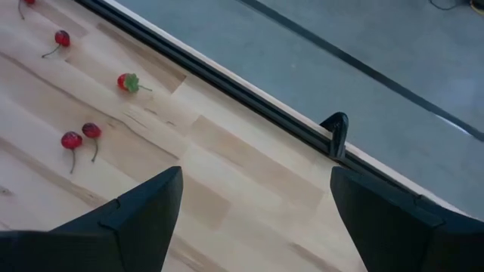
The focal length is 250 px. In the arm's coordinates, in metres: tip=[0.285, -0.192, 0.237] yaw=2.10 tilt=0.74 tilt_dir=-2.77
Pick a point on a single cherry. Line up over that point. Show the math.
Single cherry: at (61, 39)
Spot straight below the gripper: (223, 212)
Offset right in the picture ≈ -0.253 m
Offset up in the picture ≈ 0.242 m
Picture right, in the arm's axes = (cos(yaw), sin(yaw)) = (cos(2.10), sin(2.10)) = (-0.505, 0.863)
Picture up, in the arm's axes = (-sin(yaw), cos(yaw)) = (-0.863, -0.505)
Move = offset right · picture right + offset up · picture up = -0.253 · (-0.505, 0.863) + 0.242 · (-0.863, -0.505) = (-0.081, -0.341) m
New position = tip + move = (0.285, -0.192) + (-0.081, -0.341) = (0.204, -0.533) m
Length of the move = √((-0.081)² + (-0.341)²) = 0.350 m
Already lined up (within 0.02 m)? 0.350 ≥ 0.02, so no
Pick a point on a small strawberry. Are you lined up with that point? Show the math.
Small strawberry: at (127, 83)
Spot straight below the gripper: (223, 212)
Offset right in the picture ≈ -0.149 m
Offset up in the picture ≈ 0.177 m
Picture right, in the arm's axes = (cos(yaw), sin(yaw)) = (cos(2.10), sin(2.10)) = (-0.505, 0.863)
Picture up, in the arm's axes = (-sin(yaw), cos(yaw)) = (-0.863, -0.505)
Move = offset right · picture right + offset up · picture up = -0.149 · (-0.505, 0.863) + 0.177 · (-0.863, -0.505) = (-0.078, -0.218) m
New position = tip + move = (0.285, -0.192) + (-0.078, -0.218) = (0.207, -0.410) m
Length of the move = √((-0.078)² + (-0.218)²) = 0.232 m
Lined up (within 0.02 m)? 0.232 ≥ 0.02, so no
